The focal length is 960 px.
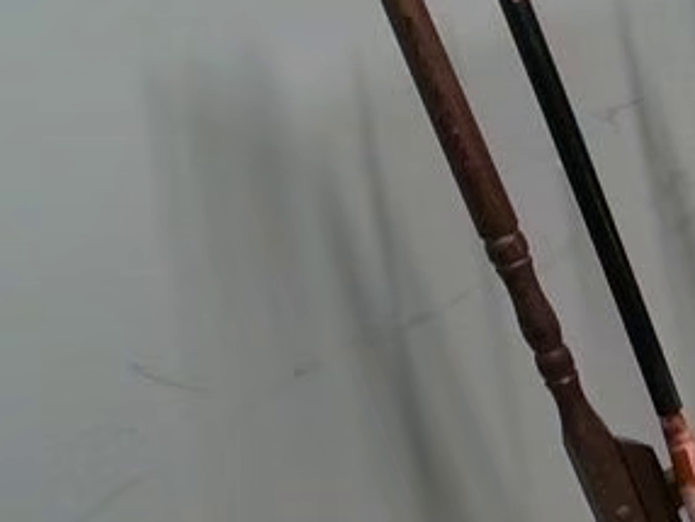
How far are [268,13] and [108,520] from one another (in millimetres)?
201

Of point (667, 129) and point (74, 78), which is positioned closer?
point (74, 78)

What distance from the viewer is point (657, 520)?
27.8 cm

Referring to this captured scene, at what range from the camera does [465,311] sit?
1.285 feet

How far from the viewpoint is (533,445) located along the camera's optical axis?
396 mm

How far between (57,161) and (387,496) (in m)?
0.179

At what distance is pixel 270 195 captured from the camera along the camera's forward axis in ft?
1.246

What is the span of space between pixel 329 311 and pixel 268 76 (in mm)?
93

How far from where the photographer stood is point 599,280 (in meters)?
0.399

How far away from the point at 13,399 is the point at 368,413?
0.130 m

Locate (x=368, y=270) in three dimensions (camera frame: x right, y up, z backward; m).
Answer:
(0.009, -0.004, -0.386)

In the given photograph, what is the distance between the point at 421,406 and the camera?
39.1cm

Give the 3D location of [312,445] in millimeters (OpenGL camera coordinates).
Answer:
(-13, -73, -385)

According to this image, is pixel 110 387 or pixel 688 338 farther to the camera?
pixel 688 338

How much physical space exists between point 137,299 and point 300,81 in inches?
4.05

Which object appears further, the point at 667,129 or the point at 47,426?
the point at 667,129

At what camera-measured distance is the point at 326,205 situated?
383 millimetres

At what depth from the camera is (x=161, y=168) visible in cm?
37.3

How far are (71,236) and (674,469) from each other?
0.229 meters

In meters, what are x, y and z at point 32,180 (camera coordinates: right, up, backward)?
(-0.110, 0.028, -0.366)

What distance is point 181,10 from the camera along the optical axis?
1.220 ft
